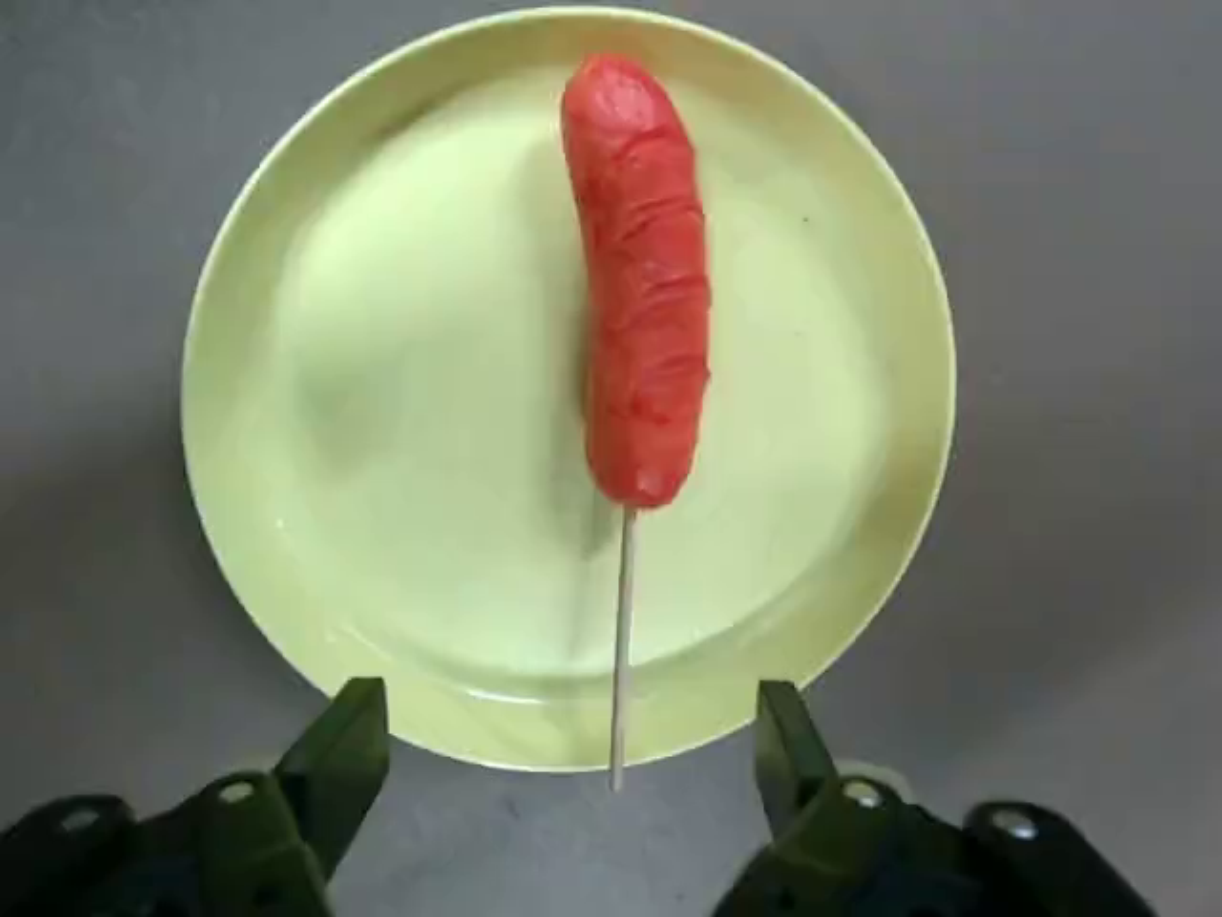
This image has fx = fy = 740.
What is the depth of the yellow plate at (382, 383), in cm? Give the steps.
Real span ≈ 18.0 cm
Edges: (182, 388), (953, 388)
Apparent span = 953 − 182 = 771 px
Depth = focal length × real span ÷ apparent span = 740 × 18.0 ÷ 771 = 17.3 cm
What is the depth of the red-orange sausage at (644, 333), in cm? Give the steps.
Real span ≈ 9.6 cm
Edges: (624, 57), (658, 505)
Apparent span = √((658 − 624)² + (505 − 57)²) = 449 px
Depth = focal length × real span ÷ apparent span = 740 × 9.6 ÷ 449 = 15.8 cm
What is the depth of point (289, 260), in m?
0.164
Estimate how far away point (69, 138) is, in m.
0.156
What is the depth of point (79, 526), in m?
0.178
